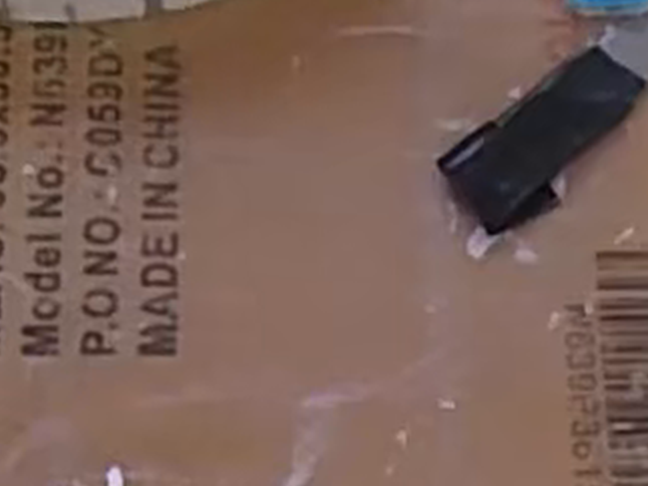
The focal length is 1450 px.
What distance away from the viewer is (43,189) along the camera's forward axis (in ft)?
1.261

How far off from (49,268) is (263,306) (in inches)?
2.26

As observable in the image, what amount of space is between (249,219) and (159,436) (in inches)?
2.42

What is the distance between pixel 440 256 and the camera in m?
0.387

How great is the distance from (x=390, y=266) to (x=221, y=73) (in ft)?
0.228

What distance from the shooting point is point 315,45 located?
1.301 ft

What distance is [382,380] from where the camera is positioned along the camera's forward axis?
380 mm

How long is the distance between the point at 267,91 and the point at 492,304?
3.27 inches

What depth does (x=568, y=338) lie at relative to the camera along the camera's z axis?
38.4 centimetres

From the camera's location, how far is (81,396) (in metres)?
0.374

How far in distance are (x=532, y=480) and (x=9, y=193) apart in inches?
6.14

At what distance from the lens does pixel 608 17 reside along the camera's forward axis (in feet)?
1.315

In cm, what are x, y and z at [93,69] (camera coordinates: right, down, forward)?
(-6.3, -4.7, 39.1)

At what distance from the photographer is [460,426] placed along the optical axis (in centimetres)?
37.8

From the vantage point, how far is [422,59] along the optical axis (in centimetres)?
39.7

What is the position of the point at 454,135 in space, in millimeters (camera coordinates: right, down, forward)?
(35, -29, 391)

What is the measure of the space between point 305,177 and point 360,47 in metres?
0.040

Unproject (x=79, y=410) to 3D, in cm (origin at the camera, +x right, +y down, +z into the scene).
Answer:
(-6.3, 4.3, 37.4)
